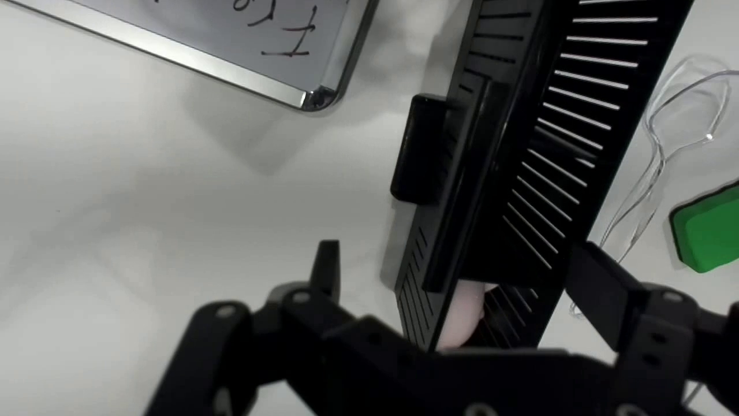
Is point column 465, row 307 further back in the scene than point column 648, row 119? Return a boolean. Answer: false
Is point column 42, row 366 further back in the scene than point column 319, row 132? Return a boolean. Answer: true
Is point column 272, row 106 further back in the scene than point column 357, row 255? Return a boolean. Answer: false
